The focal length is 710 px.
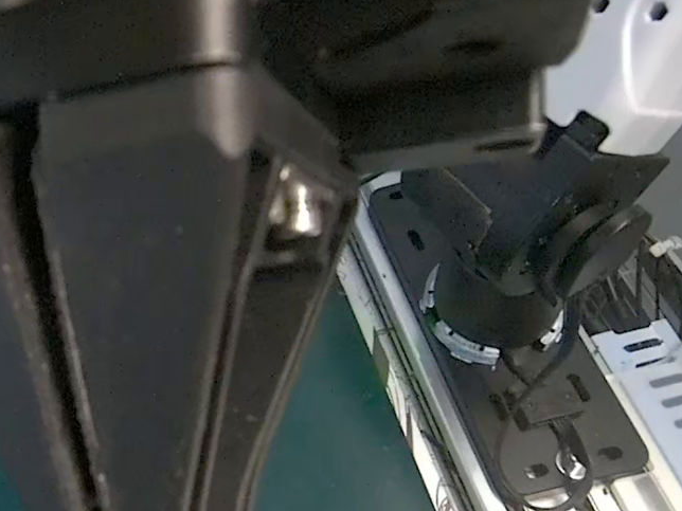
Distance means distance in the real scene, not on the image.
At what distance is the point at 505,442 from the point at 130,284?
13.92 inches

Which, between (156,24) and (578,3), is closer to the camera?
(156,24)

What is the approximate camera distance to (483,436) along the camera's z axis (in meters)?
0.405

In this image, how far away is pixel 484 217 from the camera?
1.207 feet

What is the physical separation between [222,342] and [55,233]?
22 millimetres

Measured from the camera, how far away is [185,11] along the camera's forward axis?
0.225 feet

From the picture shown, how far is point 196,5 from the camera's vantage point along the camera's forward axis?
69 millimetres

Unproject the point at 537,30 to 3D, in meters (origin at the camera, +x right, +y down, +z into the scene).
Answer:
(0.020, -0.023, 0.098)

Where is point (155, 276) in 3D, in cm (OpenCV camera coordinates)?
(-2.0, 0.2, 7.4)

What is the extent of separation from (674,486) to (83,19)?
0.404 metres

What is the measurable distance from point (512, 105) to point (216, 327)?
54 mm

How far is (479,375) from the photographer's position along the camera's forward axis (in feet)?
1.400

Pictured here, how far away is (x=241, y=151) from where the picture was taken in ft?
0.231

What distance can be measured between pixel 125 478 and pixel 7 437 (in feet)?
0.055

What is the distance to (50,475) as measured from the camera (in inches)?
3.24

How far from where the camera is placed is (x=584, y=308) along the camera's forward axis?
0.460m

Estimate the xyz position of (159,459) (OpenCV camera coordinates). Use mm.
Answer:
(-21, 23, 81)

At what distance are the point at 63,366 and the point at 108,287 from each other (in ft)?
0.048

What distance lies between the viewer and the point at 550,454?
1.321 ft
